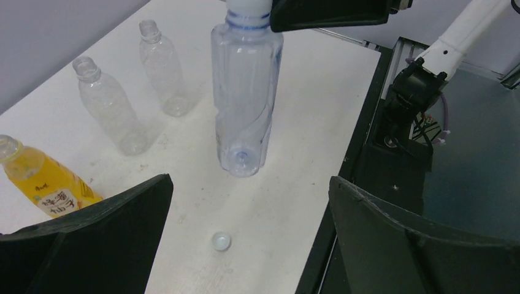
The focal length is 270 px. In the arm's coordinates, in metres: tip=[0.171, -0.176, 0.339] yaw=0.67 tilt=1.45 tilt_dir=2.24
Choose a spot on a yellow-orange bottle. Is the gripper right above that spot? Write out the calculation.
Yellow-orange bottle: pixel (58, 192)
Spot straight below the gripper: (242, 269)
Gap right in the image ≈ -0.248 m
Gap up in the image ≈ 0.069 m
Image right, in the arm's axes = (cos(yaw), sin(yaw)) = (cos(0.67), sin(0.67)) = (0.784, 0.621)
Image up, in the arm's axes = (-sin(yaw), cos(yaw)) = (-0.621, 0.784)
Move = gap right · image right + gap up · image up = -0.248 · (0.784, 0.621) + 0.069 · (-0.621, 0.784) = (-0.237, -0.100) m
New position = tip + move = (0.171, -0.176) + (-0.237, -0.100) = (-0.066, -0.276) m
Distance to move = √((-0.237)² + (-0.100)²) = 0.257 m
Lined up (within 0.02 m)? 0.257 ≥ 0.02, so no
